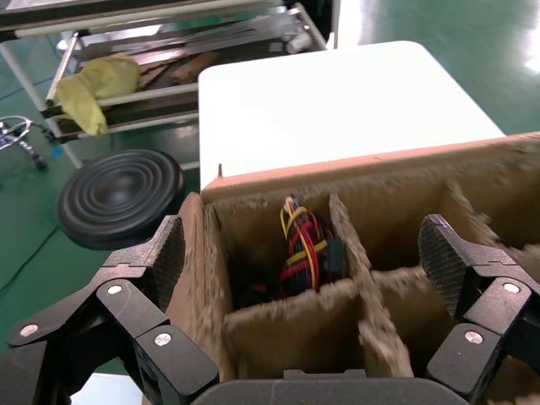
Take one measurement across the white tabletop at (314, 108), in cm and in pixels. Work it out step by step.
Real size ≈ 58.9 cm
Opposite edges: (200, 129), (458, 84)
Size in pixels = √((458 - 200)² + (129 - 84)²) = 262 px
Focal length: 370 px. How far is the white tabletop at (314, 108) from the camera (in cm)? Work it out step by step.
Distance from the camera = focal length · real size / size in pixels = 370 · 58.9 / 262 = 83.2 cm
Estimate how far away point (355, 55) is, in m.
0.951
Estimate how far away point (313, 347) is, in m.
0.256
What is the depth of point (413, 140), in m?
0.723
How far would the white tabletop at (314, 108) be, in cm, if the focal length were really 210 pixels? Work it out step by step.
Distance from the camera = focal length · real size / size in pixels = 210 · 58.9 / 262 = 47.2 cm
